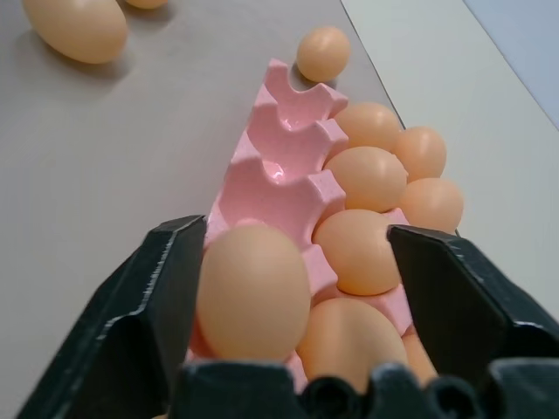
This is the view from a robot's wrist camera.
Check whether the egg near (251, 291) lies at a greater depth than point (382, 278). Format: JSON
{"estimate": false}
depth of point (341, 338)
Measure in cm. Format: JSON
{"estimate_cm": 12.0}
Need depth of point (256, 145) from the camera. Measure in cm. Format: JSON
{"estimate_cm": 19.1}
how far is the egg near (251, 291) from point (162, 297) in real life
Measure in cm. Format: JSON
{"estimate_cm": 4.7}
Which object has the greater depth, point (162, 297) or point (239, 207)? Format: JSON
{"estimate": "point (239, 207)"}
